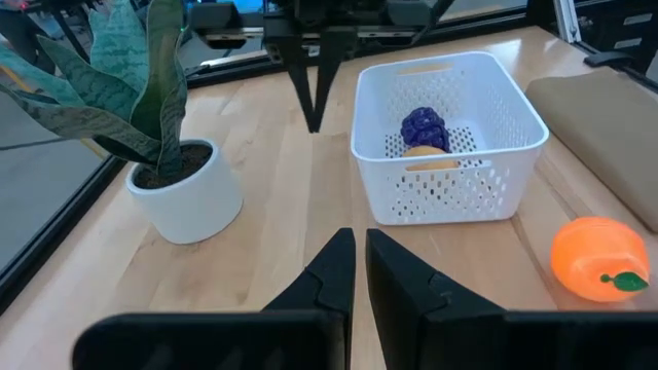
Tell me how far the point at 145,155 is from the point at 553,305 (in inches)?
13.88

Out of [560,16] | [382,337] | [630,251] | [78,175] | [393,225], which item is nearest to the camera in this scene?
[382,337]

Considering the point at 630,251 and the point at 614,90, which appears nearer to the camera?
the point at 630,251

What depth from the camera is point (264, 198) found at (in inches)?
15.17

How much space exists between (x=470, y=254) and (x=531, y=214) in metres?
0.073

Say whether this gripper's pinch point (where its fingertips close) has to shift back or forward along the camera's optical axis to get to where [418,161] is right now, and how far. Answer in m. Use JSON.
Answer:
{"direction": "forward", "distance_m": 0.145}

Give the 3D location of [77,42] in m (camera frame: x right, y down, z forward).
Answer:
(-2.615, -1.504, 3.392)

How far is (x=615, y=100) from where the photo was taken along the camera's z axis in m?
0.367

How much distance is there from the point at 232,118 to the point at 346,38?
0.359 metres

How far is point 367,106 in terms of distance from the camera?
15.52 inches

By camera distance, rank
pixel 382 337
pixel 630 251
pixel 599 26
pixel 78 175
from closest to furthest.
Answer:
pixel 382 337 < pixel 630 251 < pixel 599 26 < pixel 78 175

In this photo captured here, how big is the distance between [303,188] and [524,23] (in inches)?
22.34

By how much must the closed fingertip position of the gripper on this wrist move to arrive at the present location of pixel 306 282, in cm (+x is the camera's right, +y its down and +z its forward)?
(-1.5, 0.1, -4.0)

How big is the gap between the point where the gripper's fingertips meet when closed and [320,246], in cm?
21.0

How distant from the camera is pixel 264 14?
10.02 inches

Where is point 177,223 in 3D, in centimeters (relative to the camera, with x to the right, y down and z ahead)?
(-15.3, 3.5, 33.0)

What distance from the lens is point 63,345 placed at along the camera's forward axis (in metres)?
0.282

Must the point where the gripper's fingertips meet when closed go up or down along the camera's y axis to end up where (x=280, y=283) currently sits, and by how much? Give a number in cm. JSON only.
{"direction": "down", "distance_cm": 6.4}

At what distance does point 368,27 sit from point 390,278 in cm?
23.3

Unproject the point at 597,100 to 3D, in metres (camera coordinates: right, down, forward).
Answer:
(0.299, -0.099, 0.370)

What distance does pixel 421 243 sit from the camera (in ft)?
0.971

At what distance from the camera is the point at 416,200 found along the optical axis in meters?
0.286

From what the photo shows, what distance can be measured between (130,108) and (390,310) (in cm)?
29.6

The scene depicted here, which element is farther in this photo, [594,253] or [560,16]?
[560,16]

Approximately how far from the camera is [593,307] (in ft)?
0.741

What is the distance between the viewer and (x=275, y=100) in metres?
0.592

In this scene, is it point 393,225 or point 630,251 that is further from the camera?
point 393,225
